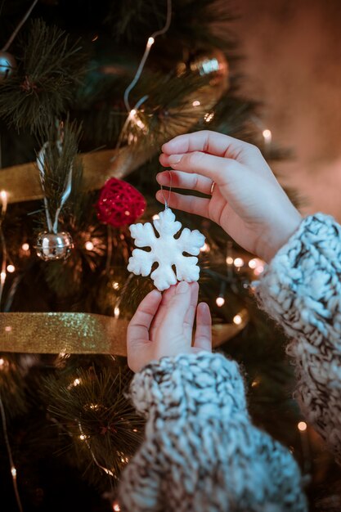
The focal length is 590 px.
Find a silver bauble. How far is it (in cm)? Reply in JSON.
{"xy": [54, 245], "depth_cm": 59.0}
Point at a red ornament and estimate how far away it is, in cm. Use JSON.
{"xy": [119, 203], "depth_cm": 59.8}
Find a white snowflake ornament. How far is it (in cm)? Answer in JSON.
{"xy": [165, 251], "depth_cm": 59.4}
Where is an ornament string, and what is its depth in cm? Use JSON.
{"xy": [65, 193], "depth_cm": 58.7}
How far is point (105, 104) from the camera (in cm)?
68.9
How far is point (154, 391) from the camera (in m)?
0.490
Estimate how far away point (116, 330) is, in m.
0.625
